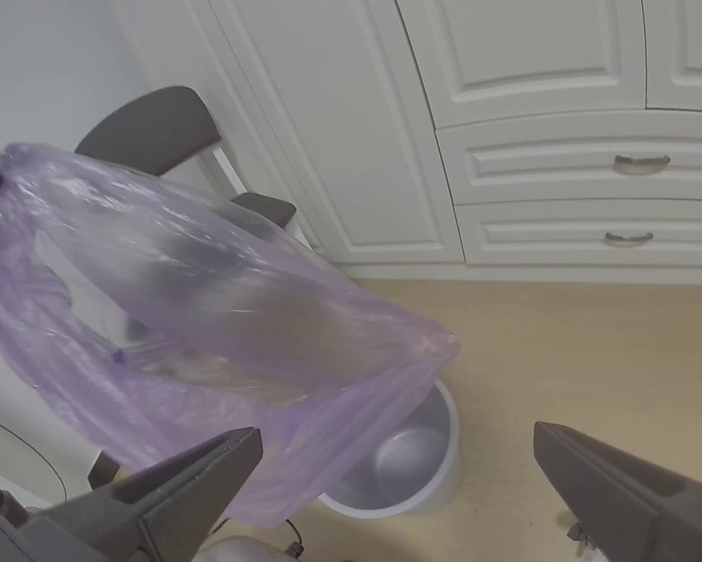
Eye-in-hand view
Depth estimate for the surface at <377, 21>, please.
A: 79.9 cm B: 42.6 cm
B
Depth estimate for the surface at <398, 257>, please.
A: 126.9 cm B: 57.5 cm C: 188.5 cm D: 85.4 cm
D
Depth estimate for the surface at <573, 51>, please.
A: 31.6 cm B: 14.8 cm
A
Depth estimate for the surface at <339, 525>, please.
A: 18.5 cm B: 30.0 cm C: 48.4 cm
C
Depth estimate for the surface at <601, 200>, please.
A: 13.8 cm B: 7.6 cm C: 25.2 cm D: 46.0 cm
D
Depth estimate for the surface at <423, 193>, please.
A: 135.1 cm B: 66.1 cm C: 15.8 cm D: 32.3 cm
B
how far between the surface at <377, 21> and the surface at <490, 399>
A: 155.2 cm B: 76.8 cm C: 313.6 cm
B
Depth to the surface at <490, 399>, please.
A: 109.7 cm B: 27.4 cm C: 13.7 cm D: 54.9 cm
D
